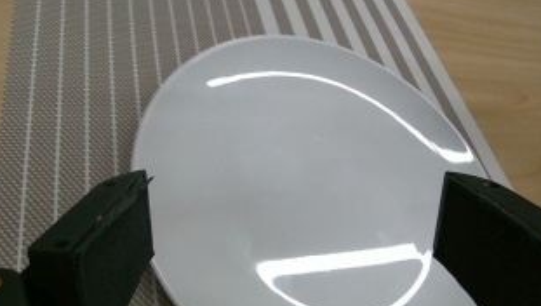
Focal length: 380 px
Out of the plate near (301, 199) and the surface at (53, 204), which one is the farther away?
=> The plate near (301, 199) is the farther one.
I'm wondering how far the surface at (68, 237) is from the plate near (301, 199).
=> Just about 5.8 inches.
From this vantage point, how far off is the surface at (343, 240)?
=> 7.7 inches from the camera.
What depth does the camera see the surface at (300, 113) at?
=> 9.2 inches or so.
